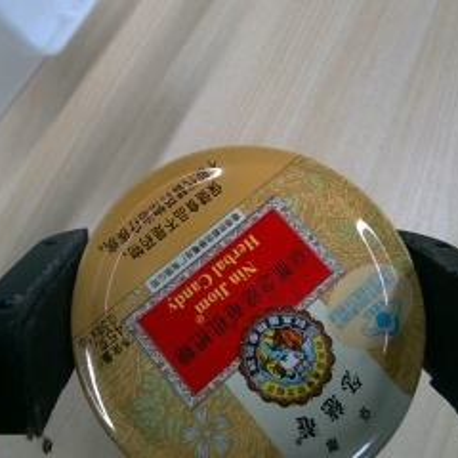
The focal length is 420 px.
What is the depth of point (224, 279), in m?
0.077
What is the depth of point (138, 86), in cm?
16.1
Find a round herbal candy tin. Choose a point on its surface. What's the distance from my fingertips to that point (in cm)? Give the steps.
Where the fingertips would meet: pixel (237, 256), depth ≈ 11.4 cm
Round herbal candy tin: pixel (249, 310), depth ≈ 7.5 cm
Ahead = object depth - fingertip depth = 7.5 - 11.4 = -3.9 cm
Right of the fingertips ≈ -0.1 cm
Down from the fingertips ≈ 0.7 cm
Total distance = √(ahead² + right² + down²) = √((-3.9)² + (-0.1)² + 0.7²) = 4.0 cm
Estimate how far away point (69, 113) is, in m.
0.157
